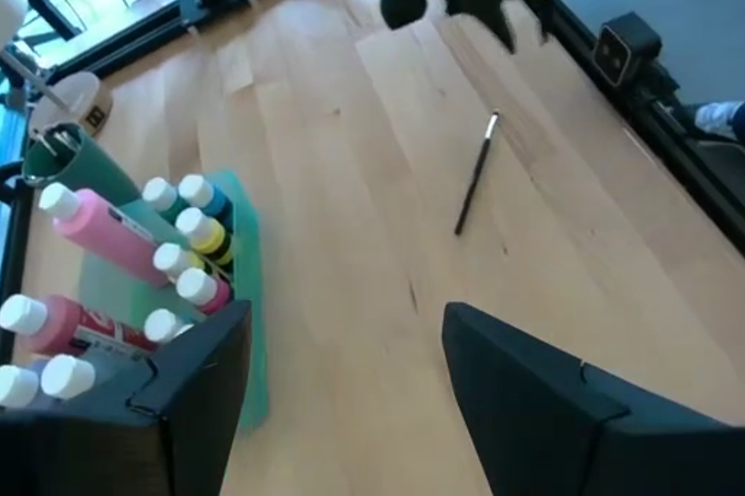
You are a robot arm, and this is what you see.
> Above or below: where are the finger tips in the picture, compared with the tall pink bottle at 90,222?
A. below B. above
A.
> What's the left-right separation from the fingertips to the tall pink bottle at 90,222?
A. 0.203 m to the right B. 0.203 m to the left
B.
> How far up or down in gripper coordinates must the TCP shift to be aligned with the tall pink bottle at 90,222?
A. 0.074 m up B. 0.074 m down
B.
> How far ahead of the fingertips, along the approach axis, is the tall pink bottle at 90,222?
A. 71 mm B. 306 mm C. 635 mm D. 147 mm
B.
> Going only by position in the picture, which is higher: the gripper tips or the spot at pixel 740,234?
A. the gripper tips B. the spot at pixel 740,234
B.
